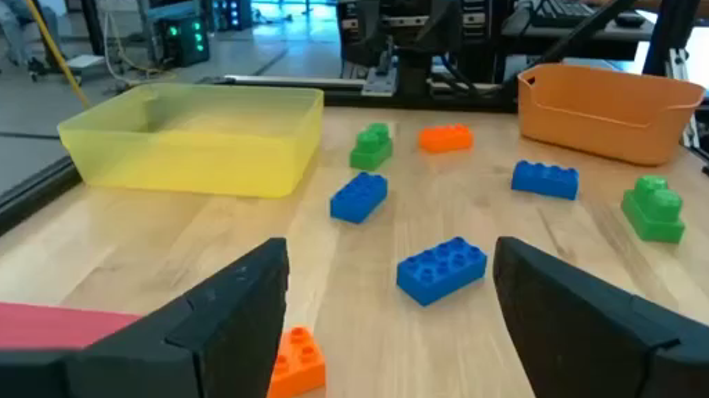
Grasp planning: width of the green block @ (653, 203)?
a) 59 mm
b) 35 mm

a)

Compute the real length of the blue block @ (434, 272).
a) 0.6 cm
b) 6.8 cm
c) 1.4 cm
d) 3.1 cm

b)

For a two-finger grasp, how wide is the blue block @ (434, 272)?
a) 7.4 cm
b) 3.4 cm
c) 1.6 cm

b)

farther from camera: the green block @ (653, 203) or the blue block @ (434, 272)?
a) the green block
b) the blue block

a)

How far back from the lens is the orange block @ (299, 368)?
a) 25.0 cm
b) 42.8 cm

a)

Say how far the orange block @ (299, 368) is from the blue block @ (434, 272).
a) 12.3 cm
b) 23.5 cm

a)

